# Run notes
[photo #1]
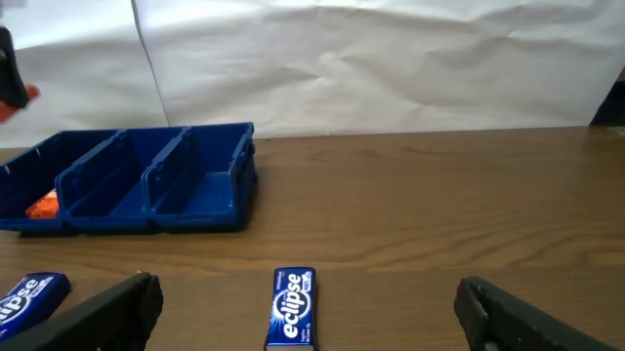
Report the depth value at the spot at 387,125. 23.5 inches
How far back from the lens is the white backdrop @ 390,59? 21.1 inches
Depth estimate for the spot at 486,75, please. 21.6 inches
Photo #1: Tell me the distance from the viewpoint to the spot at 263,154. 22.2 inches
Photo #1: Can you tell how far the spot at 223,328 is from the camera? 10.8 inches
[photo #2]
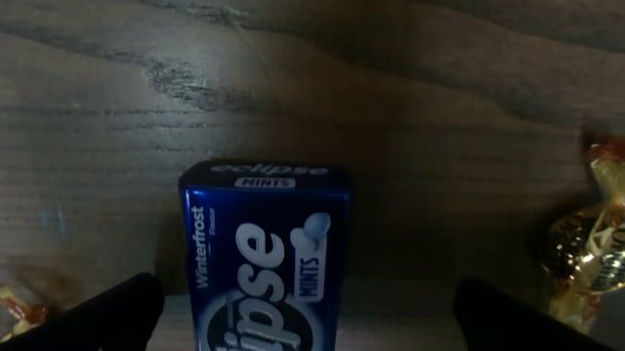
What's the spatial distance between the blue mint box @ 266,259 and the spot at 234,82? 1.9 inches
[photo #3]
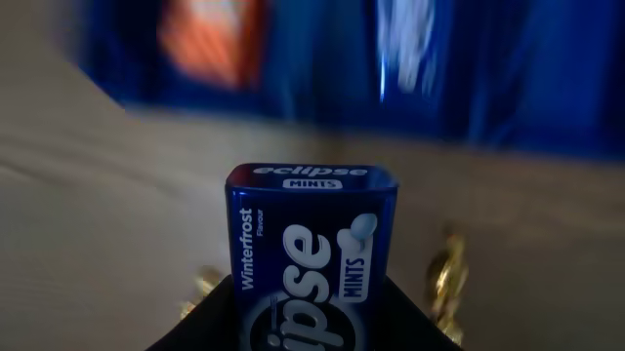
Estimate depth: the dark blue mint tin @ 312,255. 2.8 inches
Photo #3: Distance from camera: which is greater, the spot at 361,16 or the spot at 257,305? the spot at 361,16
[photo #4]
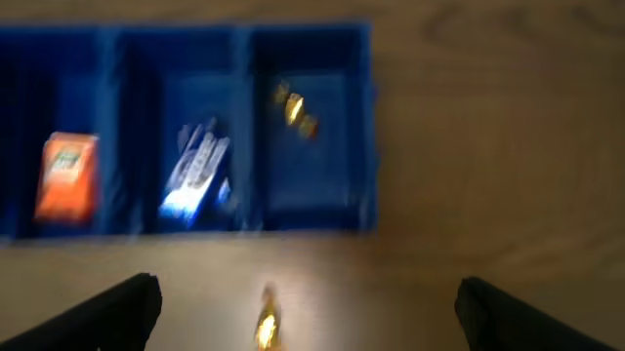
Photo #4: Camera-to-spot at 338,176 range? 12.4 inches
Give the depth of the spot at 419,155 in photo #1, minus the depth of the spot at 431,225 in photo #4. 8.3 inches
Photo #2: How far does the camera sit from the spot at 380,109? 3.5 inches
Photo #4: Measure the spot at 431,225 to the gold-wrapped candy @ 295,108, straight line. 7.0 inches
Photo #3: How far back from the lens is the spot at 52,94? 8.6 inches
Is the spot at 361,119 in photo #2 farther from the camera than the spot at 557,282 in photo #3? no
